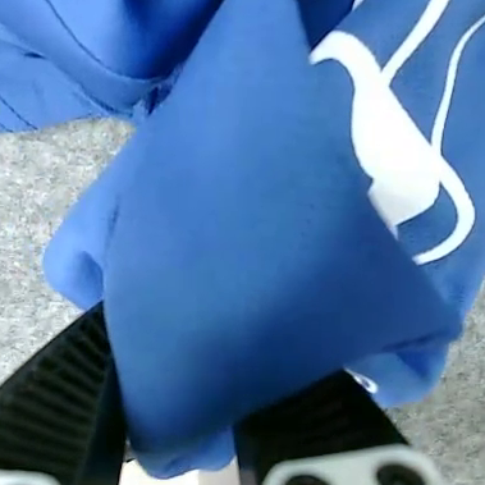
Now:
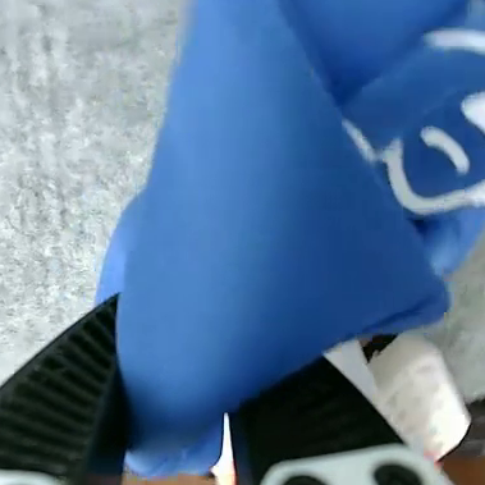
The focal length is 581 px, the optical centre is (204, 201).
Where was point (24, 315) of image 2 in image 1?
[12, 318]
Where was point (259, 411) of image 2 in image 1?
on the gripper
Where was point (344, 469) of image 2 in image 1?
on the gripper
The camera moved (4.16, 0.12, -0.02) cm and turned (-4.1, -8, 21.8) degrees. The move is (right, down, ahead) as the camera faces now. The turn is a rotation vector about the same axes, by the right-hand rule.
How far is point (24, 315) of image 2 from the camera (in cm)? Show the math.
In image 1: (12, 318)
Lens distortion: small
With the camera's turn undone = (12, 318) rotated by (4.1, 8, -21.8) degrees = (145, 318)
Disparity in x = 145 - 24 = 121 px
Pixels from centre = 145 - 204 = -59 px
Depth = (focal length * move right - pixels from centre * move ahead) / disparity = (581 * 4.16 - (-59) * (-0.02)) / 121 = (2416.96 - 1.18) / 121 = 2415.78 / 121 = 20.0 cm
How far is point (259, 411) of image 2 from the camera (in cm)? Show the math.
In image 1: it moves with the camera, so can't triangulate
Estimated depth ≈ 9.1 cm
